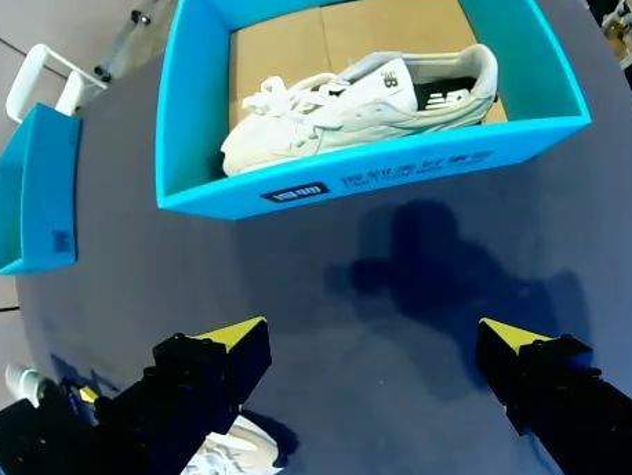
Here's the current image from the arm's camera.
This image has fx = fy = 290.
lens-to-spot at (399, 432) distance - 12.2 inches
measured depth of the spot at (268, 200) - 10.8 inches
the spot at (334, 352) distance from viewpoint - 12.9 inches
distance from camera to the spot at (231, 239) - 14.0 inches
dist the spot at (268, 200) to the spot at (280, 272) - 3.9 inches
